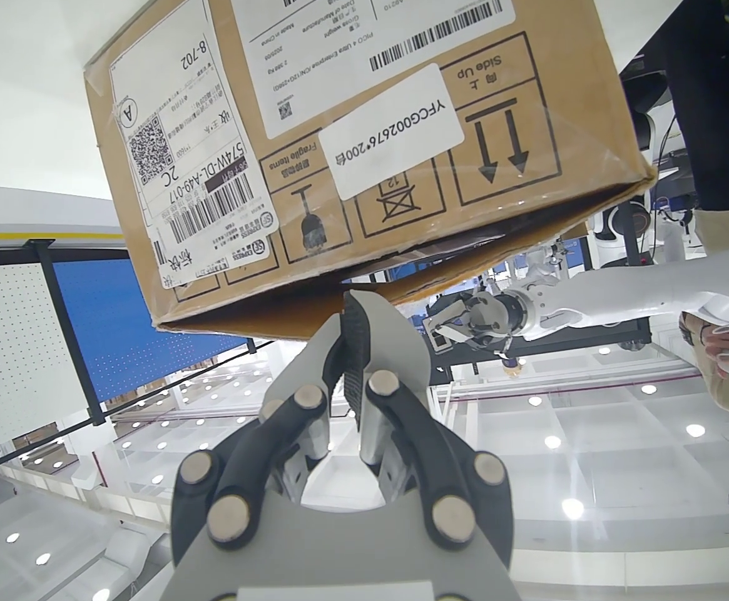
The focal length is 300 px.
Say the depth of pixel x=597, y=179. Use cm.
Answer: 9.9 centimeters.
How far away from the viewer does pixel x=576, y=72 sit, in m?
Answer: 0.095 meters.
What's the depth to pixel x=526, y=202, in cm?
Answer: 10.7 centimeters.
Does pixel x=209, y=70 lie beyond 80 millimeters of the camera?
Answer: Yes.
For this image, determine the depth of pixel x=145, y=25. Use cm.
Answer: 13.7 centimeters.
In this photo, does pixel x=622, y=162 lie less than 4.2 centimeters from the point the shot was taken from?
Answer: No.
